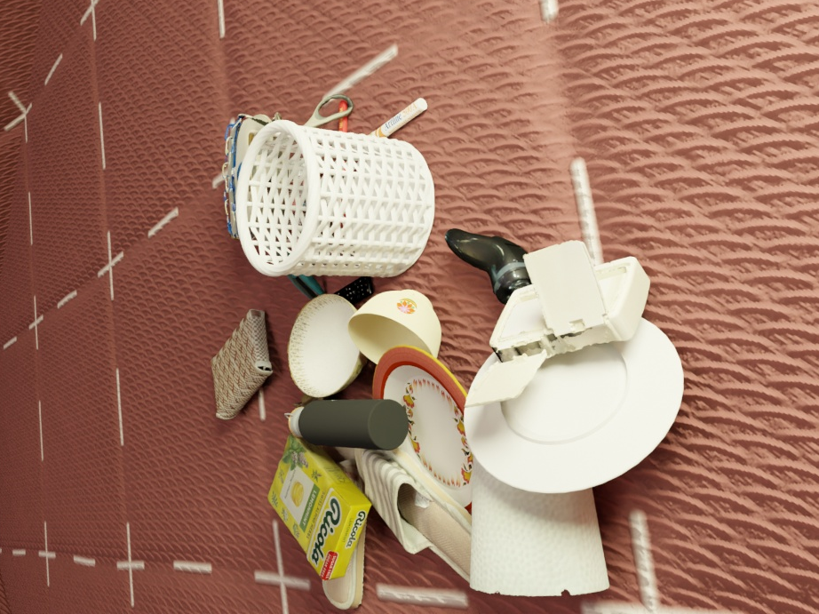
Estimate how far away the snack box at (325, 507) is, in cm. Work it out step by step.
Edge pixels: (290, 435), (341, 576)
True span across the line of sight ≈ 20.5 cm
Apparent span = √((341 − 290)² + (576 − 435)²) = 150 px
Focal length ≈ 820 px
Distance from the camera = focal length × true span / apparent span = 820 × 20.5 / 150 = 112.1 cm
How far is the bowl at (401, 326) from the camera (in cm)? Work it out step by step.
Edge pixels: (348, 327), (441, 327)
True span across the line of sight ≈ 11.5 cm
Apparent span = 441 − 348 = 93 px
Distance from the camera = focal length × true span / apparent span = 820 × 11.5 / 93 = 101.4 cm
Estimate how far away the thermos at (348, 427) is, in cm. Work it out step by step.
Edge pixels: (287, 420), (409, 426)
True span across the line of sight ≈ 15.9 cm
Apparent span = √((409 − 287)² + (426 − 420)²) = 122 px
Distance from the camera = focal length × true span / apparent span = 820 × 15.9 / 122 = 106.9 cm
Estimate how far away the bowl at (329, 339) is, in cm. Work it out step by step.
Edge pixels: (325, 293), (325, 397)
True span across the line of sight ≈ 14.4 cm
Apparent span = 397 − 293 = 104 px
Distance from the camera = focal length × true span / apparent span = 820 × 14.4 / 104 = 113.5 cm
